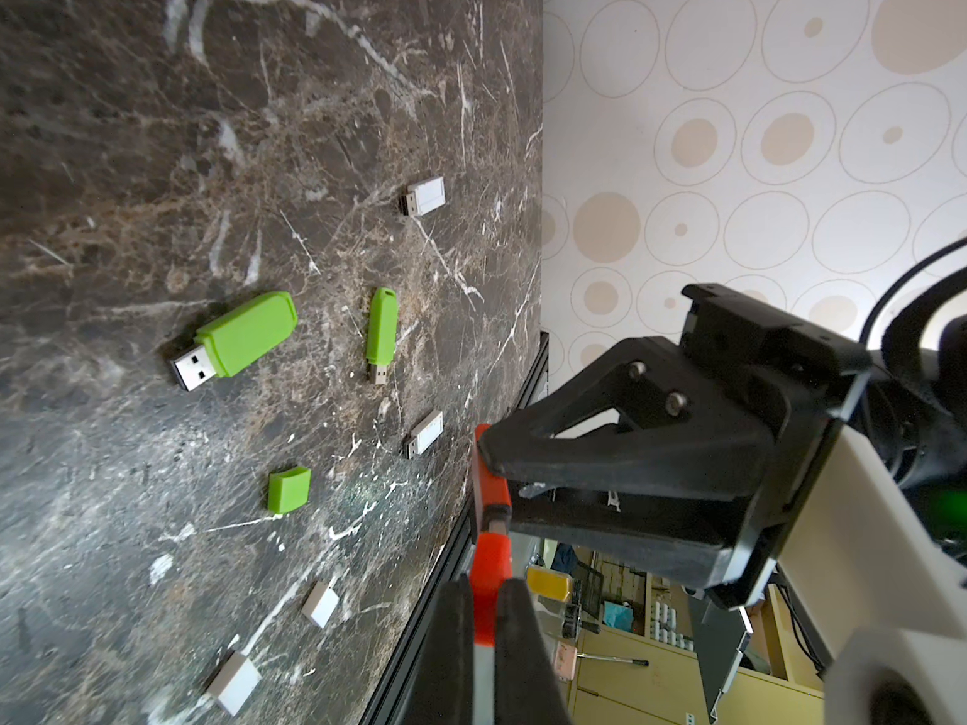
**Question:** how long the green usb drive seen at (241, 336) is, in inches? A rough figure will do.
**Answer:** 2 in

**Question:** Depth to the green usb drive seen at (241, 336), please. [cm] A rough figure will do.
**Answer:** 16 cm

